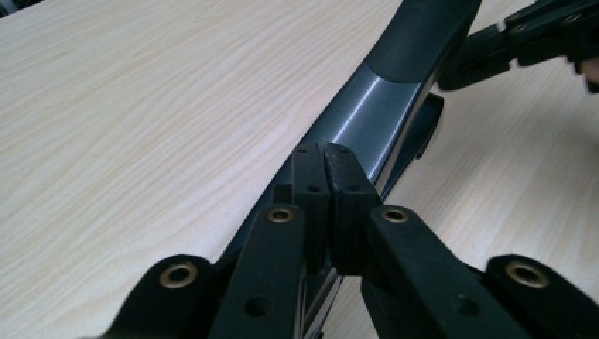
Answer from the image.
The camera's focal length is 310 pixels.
For this image, determine the depth of the surface at x=0, y=191.
[A] 21.1 cm [B] 35.3 cm [C] 58.9 cm
A
How far is the surface at x=143, y=123 from where the picture was taken?
[A] 24.1 cm [B] 14.0 cm
A
what is distance of the surface at x=502, y=223 to the camera
[A] 12.7 cm [B] 18.8 cm
B
